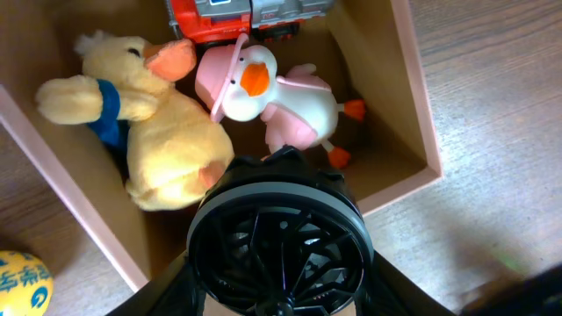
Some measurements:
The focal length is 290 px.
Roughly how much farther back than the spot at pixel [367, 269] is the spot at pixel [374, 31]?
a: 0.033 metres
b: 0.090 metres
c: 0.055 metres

b

